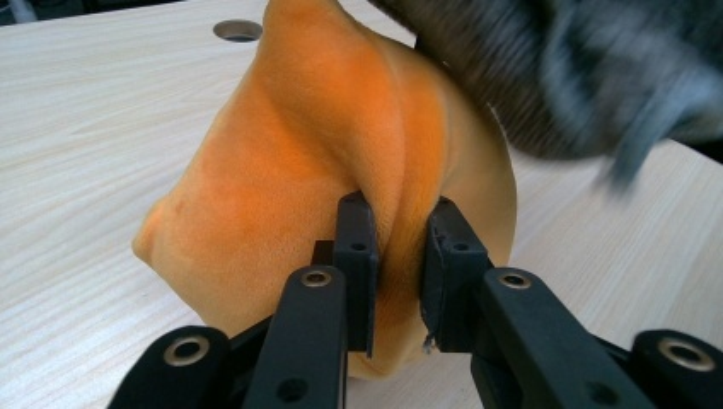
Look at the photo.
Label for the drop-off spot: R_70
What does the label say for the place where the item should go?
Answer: It says R_70.
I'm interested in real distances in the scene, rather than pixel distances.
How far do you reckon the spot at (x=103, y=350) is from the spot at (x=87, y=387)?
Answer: The spot at (x=103, y=350) and the spot at (x=87, y=387) are 1.5 centimetres apart.
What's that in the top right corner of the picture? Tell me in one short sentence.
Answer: It's a grey, fuzzy piece of fabric that looks a bit blurred.
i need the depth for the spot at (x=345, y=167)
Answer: Judging by eye, the spot at (x=345, y=167) is 10.0 centimetres from the camera.
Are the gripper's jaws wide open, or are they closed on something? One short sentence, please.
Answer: The jaws are closed on a fold of soft material.
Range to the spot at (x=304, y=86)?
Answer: The spot at (x=304, y=86) lies at roughly 9.5 centimetres from the camera.
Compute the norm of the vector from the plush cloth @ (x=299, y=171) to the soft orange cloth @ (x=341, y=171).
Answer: Between the plush cloth @ (x=299, y=171) and the soft orange cloth @ (x=341, y=171), the distance is 1.2 centimetres.
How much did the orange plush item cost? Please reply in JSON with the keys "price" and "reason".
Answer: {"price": null, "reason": "The photo doesn't show what it cost, so I can't tell."}
